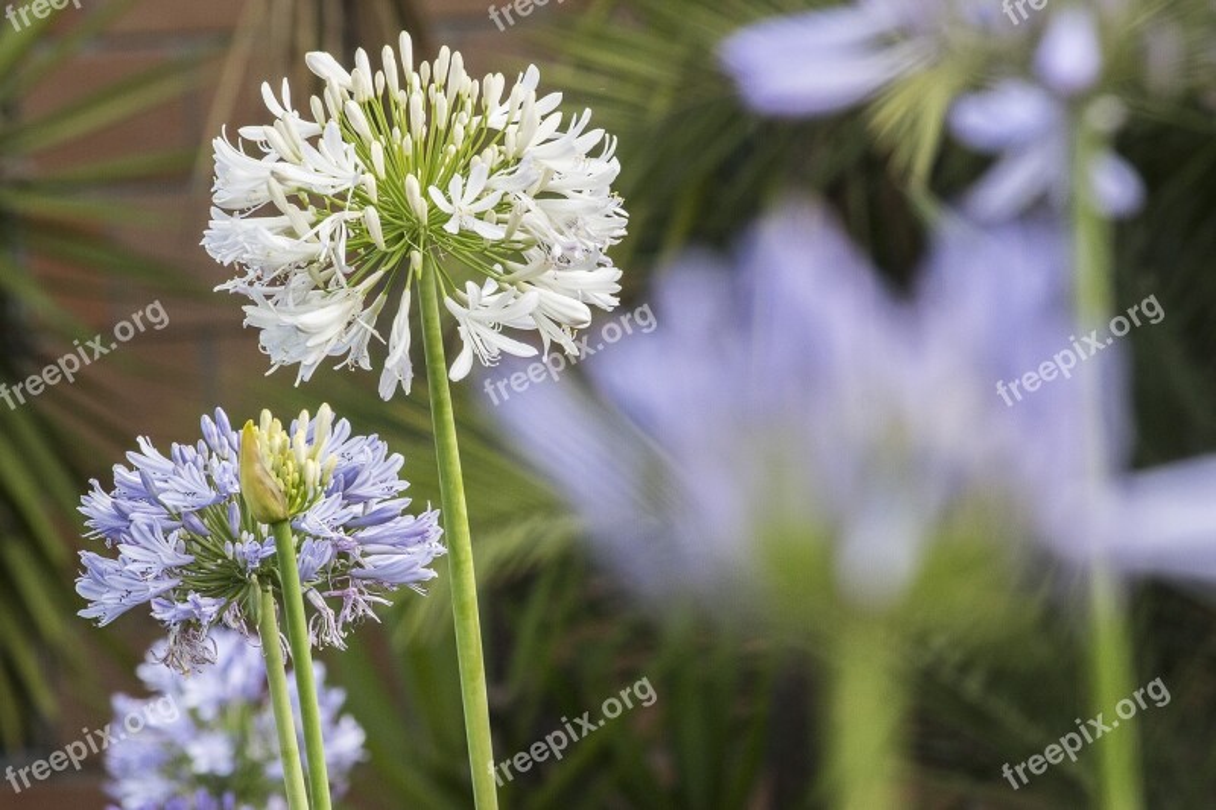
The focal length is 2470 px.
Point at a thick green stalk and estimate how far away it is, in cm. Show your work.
Pixel: (459, 549)
Edge pixels: (427, 271), (487, 809)
Size in the image = sqrt((487 - 427)^2 + (809 - 271)^2) = 541 px
Real size ≈ 20.0 cm
Depth = focal length * real size / size in the image = 2470 * 20.0 / 541 = 91.3 cm
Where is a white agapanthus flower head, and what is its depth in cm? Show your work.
Pixel: (415, 213)
Edge pixels: (212, 219), (622, 207)
Size in the image = sqrt((622 - 212)^2 + (219 - 207)^2) = 410 px
Real size ≈ 16.4 cm
Depth = focal length * real size / size in the image = 2470 * 16.4 / 410 = 98.8 cm
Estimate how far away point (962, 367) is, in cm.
104.8
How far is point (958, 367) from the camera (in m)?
1.05
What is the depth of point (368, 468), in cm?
98.8
